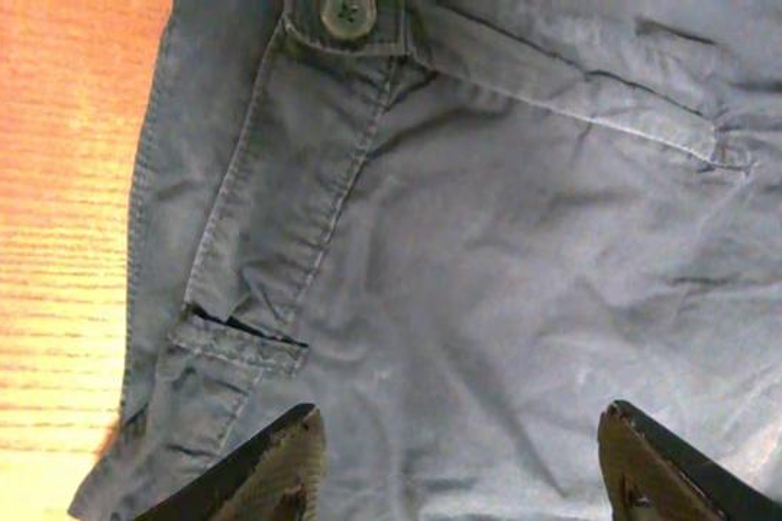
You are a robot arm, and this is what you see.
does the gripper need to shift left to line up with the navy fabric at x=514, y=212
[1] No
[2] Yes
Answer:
1
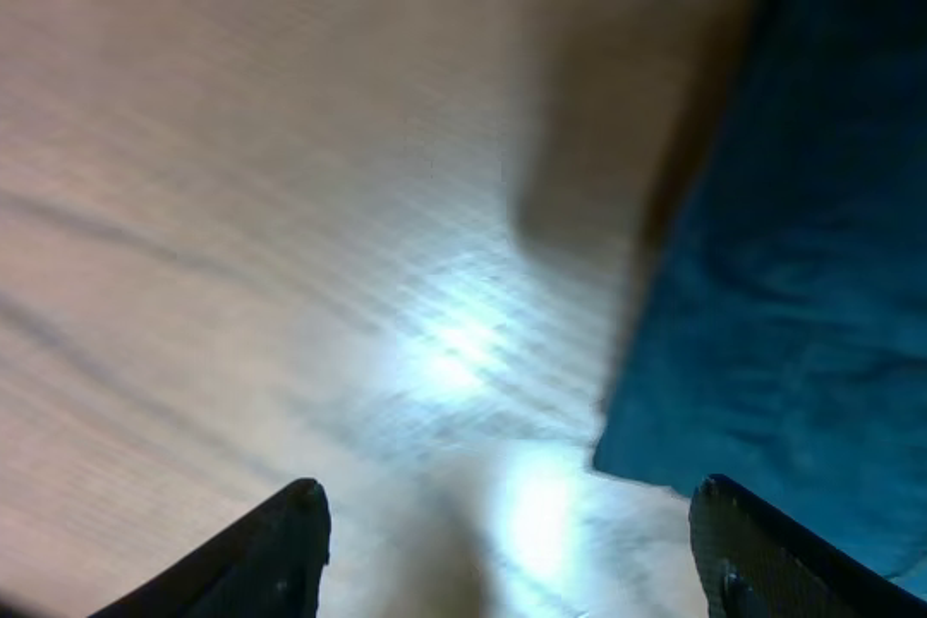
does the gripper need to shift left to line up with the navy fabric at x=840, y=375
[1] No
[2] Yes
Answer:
1
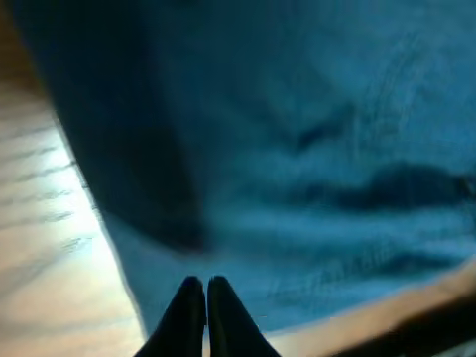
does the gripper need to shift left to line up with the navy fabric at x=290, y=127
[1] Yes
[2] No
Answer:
2
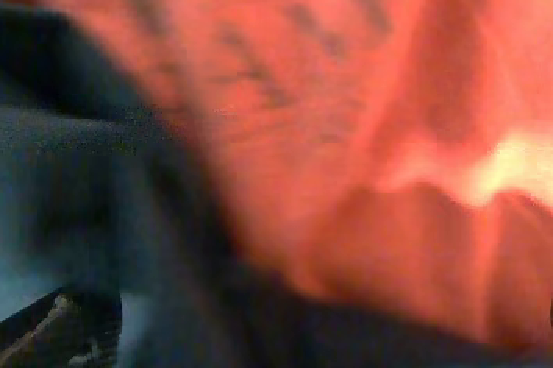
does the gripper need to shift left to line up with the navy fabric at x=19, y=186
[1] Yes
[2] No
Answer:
1
